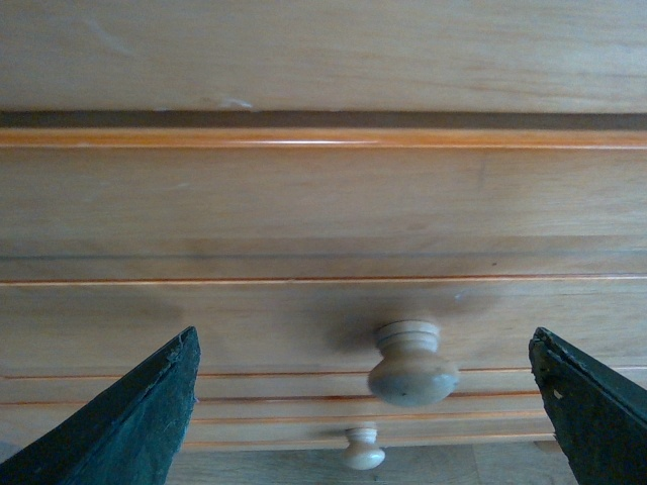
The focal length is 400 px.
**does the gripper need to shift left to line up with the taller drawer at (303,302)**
Yes

